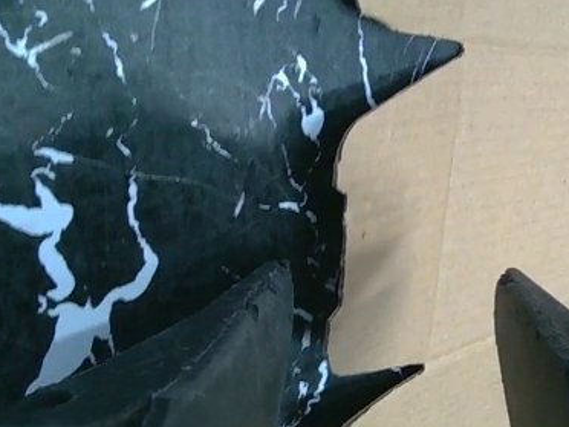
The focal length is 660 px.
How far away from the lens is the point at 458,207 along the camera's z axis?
18.0 centimetres

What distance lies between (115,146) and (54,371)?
44 millimetres

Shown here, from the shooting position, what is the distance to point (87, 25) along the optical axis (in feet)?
0.374

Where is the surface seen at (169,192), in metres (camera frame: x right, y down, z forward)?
(-0.021, -0.004, 0.132)

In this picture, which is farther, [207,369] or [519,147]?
[519,147]

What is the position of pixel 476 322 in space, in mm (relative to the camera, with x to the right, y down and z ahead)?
(61, 34, 203)

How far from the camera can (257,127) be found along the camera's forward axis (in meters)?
0.138

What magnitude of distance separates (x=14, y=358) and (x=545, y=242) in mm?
160

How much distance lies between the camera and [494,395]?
0.735 ft

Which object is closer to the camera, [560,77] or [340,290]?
[340,290]

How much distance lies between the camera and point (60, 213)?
122mm

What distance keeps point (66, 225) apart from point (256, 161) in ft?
0.125

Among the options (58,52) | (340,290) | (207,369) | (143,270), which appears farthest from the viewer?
(340,290)

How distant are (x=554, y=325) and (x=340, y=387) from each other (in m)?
0.090

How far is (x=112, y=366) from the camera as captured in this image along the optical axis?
0.308ft

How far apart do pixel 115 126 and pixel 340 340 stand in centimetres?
8.1

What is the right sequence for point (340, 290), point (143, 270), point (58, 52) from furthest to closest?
1. point (340, 290)
2. point (143, 270)
3. point (58, 52)

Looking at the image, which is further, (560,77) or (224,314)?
(560,77)

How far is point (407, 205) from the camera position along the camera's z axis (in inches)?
6.61

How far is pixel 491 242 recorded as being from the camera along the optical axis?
0.195 m

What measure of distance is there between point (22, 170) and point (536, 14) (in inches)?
5.27

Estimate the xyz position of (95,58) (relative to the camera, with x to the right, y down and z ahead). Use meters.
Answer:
(-0.031, -0.026, 0.116)

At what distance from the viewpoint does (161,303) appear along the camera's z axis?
0.458 ft
